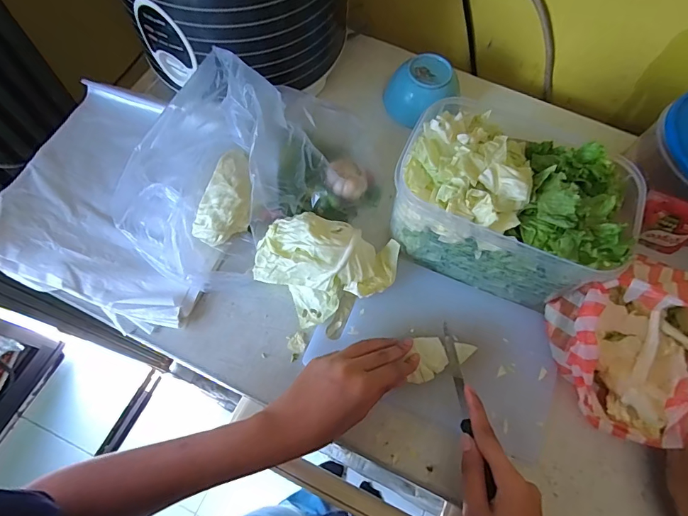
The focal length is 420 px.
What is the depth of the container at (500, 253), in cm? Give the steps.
Opposite edges: (403, 147), (635, 242)
Actual span ~ 24.8 cm
Span in pixels = sqrt((635 - 403)**2 + (242 - 147)**2) = 251 px
Distance = focal length * actual span / span in pixels = 420 * 24.8 / 251 = 41.5 cm
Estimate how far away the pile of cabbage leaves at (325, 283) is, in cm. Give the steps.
Opposite edges: (252, 273), (396, 273)
Actual span ~ 15.1 cm
Span in pixels = 396 - 252 = 144 px
Distance = focal length * actual span / span in pixels = 420 * 15.1 / 144 = 44.0 cm
